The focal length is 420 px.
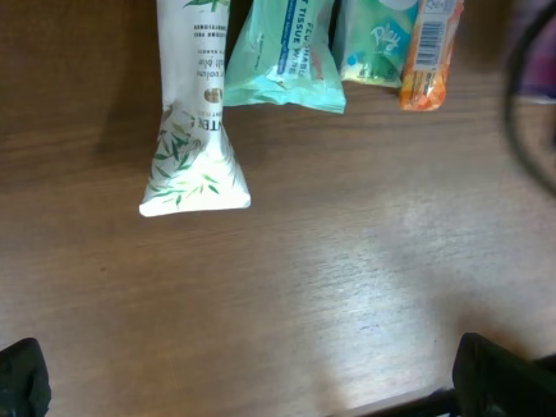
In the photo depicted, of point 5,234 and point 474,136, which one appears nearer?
point 5,234

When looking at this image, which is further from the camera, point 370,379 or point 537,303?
point 537,303

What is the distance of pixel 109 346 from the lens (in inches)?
12.91

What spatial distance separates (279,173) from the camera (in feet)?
1.058

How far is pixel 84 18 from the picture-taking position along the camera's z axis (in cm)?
24.6

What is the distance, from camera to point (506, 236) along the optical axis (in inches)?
16.66

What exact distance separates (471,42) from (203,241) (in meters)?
0.262

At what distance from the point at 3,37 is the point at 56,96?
0.139 ft

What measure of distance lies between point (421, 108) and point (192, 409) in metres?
0.324

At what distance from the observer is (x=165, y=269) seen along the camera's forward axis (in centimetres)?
32.0

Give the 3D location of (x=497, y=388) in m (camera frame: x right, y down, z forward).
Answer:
(0.042, 0.034, 0.081)

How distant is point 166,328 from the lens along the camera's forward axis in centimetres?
33.9

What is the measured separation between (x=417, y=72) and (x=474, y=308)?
11.10 inches

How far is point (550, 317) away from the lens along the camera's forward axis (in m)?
0.492

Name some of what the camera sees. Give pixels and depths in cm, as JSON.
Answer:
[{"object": "white tube", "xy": [194, 96], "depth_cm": 23.7}, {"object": "teal pack", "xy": [292, 46], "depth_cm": 25.1}, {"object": "small tissue pack", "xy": [386, 35], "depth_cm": 27.6}, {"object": "orange pack", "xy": [427, 51], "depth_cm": 27.4}]

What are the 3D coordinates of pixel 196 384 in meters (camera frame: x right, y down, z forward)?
(-0.074, 0.159, 0.369)

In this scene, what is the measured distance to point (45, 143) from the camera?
26.2 centimetres

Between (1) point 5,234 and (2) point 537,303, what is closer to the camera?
(1) point 5,234
